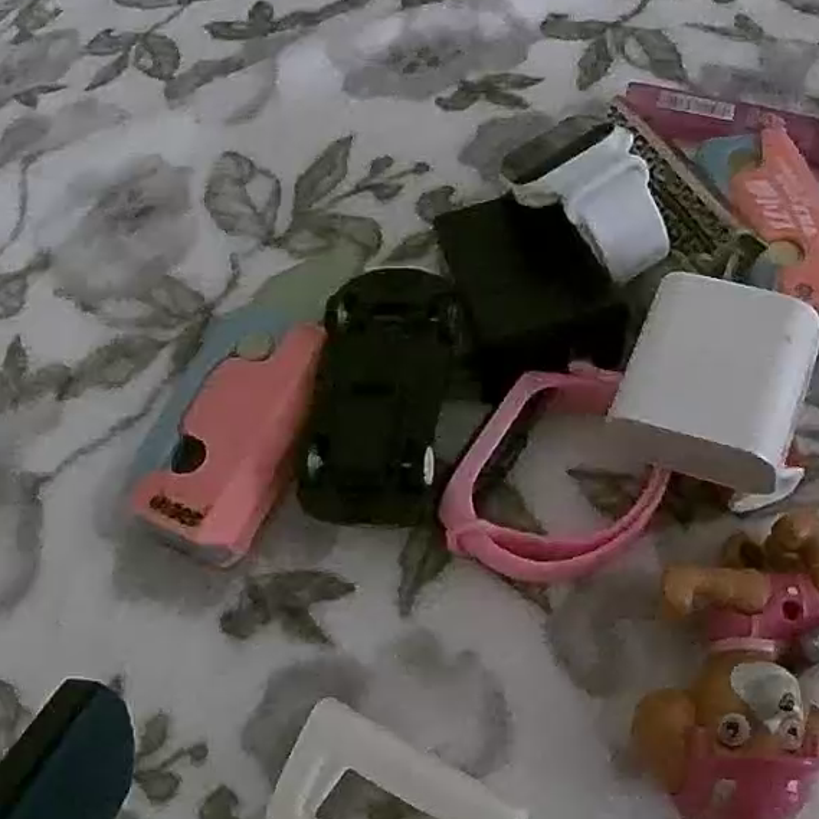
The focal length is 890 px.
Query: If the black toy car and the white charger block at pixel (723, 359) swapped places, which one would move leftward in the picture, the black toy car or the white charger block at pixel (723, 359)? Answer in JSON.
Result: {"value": "the white charger block"}
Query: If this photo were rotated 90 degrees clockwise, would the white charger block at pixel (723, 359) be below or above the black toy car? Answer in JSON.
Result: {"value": "below"}
